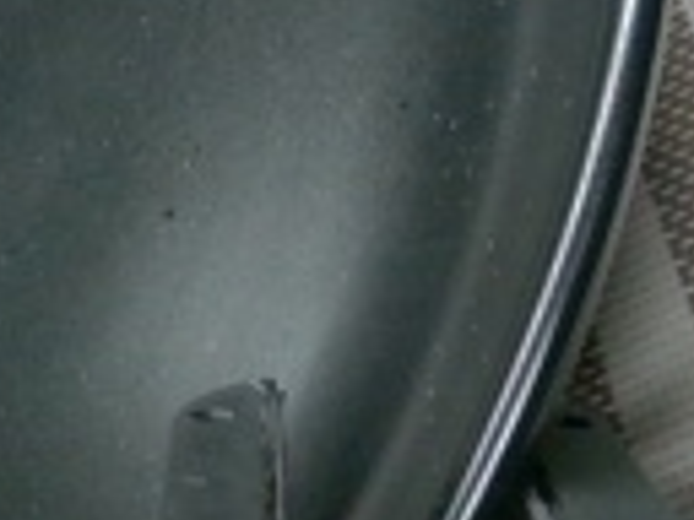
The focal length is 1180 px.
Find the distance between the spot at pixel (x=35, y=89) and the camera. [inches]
7.9 in
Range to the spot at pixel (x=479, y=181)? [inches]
4.1 in
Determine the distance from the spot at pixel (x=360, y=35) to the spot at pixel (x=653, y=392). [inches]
2.1 in
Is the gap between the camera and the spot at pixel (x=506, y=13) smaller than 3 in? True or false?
False
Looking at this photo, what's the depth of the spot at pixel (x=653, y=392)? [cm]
13.2 cm
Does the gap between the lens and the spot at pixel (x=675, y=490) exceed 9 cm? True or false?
True
